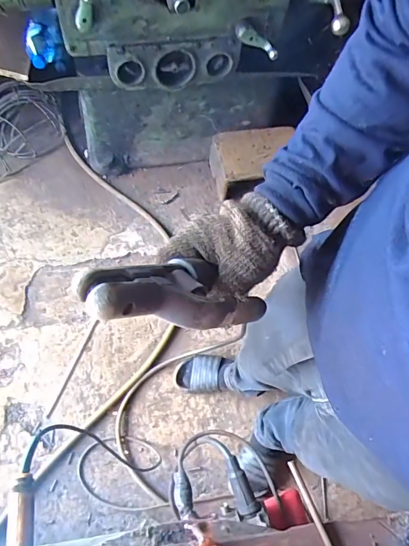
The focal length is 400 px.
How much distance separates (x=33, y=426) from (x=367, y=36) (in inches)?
43.71

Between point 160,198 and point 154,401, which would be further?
point 160,198

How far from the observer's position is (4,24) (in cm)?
114.2

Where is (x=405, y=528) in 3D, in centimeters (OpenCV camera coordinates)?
(14.6, 18.7, 29.6)

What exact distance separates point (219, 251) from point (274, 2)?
0.860 meters

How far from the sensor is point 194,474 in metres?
1.039

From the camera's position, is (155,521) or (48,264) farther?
(48,264)

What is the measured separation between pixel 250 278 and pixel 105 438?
2.911ft

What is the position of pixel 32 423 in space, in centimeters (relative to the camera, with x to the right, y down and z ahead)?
(-47.0, 41.0, 105.4)

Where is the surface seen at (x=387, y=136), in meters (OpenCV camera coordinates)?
(0.153, -0.114, 0.352)

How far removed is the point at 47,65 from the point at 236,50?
0.496 m

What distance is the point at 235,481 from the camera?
2.335ft

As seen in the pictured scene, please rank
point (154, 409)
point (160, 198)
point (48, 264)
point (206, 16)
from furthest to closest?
point (160, 198), point (48, 264), point (154, 409), point (206, 16)

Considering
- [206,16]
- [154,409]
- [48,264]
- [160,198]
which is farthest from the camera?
[160,198]

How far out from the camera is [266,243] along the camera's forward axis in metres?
0.360

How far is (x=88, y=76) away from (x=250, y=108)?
53.6 centimetres

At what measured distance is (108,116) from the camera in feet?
4.213

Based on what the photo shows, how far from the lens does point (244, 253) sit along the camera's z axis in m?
0.353

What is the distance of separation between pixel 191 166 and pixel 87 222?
0.433 meters

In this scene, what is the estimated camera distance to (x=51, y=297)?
1216 mm

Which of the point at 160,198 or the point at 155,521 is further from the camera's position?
the point at 160,198

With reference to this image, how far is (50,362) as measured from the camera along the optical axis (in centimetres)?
112.3

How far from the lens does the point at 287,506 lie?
2.476 ft
